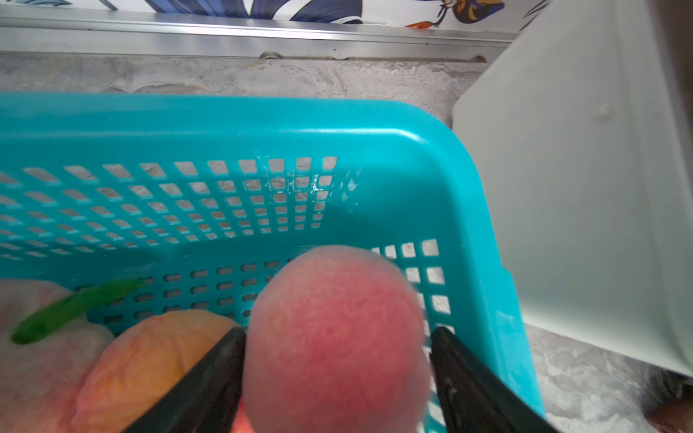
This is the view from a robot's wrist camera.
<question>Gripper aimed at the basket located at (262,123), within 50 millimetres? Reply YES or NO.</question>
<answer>NO.</answer>
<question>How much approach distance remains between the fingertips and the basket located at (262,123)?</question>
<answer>0.019 metres.</answer>
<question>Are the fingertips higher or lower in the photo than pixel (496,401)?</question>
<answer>Higher.</answer>
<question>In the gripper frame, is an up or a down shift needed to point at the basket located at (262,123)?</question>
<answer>Up.</answer>
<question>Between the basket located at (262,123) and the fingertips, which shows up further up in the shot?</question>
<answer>The basket located at (262,123).</answer>
